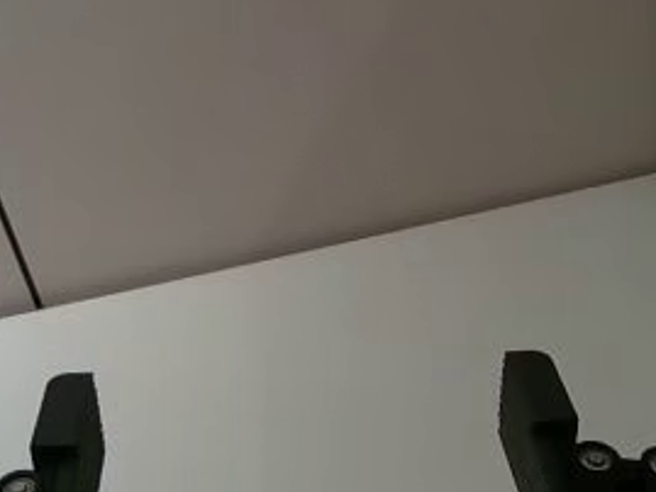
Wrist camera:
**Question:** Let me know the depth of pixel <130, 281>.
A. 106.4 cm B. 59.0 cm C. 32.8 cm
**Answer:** B.

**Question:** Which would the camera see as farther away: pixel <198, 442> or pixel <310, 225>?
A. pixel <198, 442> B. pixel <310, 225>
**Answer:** B.

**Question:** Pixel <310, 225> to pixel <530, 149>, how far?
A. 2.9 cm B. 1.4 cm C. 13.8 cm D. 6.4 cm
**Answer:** C.

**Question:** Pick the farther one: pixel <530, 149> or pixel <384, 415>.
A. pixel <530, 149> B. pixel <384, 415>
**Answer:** A.

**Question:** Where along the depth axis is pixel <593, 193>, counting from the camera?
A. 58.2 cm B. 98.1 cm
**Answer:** A.

